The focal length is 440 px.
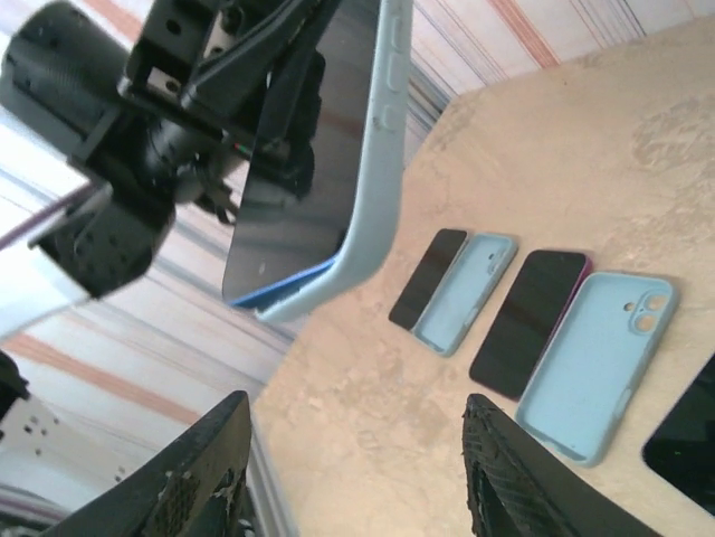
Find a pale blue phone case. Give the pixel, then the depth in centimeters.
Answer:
(377, 168), 9.7 centimeters

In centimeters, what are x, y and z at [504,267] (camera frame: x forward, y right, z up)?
(47.5, 16.2, -0.2)

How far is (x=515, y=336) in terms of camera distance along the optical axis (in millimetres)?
407

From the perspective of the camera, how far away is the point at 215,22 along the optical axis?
0.19 m

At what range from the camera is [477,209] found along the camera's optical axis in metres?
0.58

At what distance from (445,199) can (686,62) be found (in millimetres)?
317

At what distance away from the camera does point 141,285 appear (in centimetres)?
76.5

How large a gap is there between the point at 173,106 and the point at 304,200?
12.3 centimetres

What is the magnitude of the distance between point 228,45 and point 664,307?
33.0 cm

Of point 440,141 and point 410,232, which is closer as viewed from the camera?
point 410,232

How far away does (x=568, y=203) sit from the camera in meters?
0.46

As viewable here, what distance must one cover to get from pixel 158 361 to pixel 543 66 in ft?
2.64

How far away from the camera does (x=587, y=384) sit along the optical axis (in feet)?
1.09

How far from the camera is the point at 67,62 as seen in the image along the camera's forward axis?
0.24 metres

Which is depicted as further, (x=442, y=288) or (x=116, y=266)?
(x=442, y=288)

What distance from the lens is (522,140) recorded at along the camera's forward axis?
0.59 meters

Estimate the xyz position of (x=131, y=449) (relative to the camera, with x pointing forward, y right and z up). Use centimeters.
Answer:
(80.6, -41.3, -33.8)

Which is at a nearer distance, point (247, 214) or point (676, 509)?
point (247, 214)
